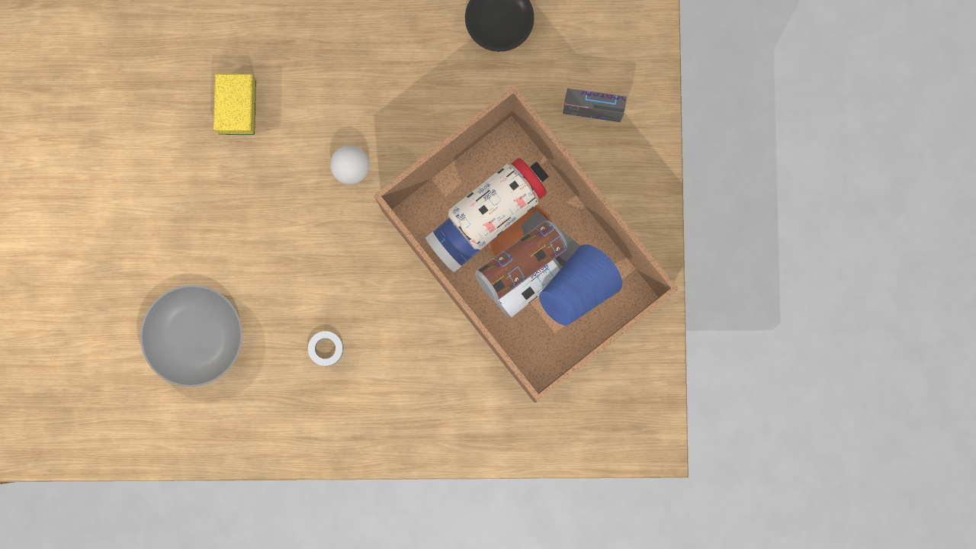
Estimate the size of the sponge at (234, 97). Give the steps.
Physical size ≈ 9.4 cm
Endpoints: (234, 134), (235, 74)
Apparent size = sqrt((235 - 234)^2 + (134 - 74)^2) = 60 px
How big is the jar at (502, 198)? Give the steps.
Physical size ≈ 13.7 cm
Endpoints: (460, 232), (534, 173)
Apparent size = sqrt((534 - 460)^2 + (232 - 173)^2) = 95 px
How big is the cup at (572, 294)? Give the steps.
Physical size ≈ 12.1 cm
Endpoints: (550, 317), (609, 258)
Apparent size = sqrt((609 - 550)^2 + (317 - 258)^2) = 83 px
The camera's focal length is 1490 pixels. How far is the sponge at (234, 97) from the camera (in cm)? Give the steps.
Distance from the camera = focal length * physical size / apparent size = 1490 * 9.4 / 60 = 233.4 cm
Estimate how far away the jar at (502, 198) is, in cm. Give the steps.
Distance from the camera = focal length * physical size / apparent size = 1490 * 13.7 / 95 = 214.9 cm
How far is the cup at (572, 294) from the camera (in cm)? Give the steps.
Distance from the camera = focal length * physical size / apparent size = 1490 * 12.1 / 83 = 217.2 cm
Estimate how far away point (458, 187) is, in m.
2.33
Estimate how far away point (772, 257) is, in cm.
311.9
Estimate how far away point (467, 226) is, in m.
2.15
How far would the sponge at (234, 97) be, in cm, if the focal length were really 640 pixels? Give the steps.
Distance from the camera = focal length * physical size / apparent size = 640 * 9.4 / 60 = 100.3 cm
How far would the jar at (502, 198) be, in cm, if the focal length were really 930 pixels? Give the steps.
Distance from the camera = focal length * physical size / apparent size = 930 * 13.7 / 95 = 134.1 cm
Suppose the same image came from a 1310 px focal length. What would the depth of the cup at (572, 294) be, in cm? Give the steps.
Distance from the camera = focal length * physical size / apparent size = 1310 * 12.1 / 83 = 191.0 cm
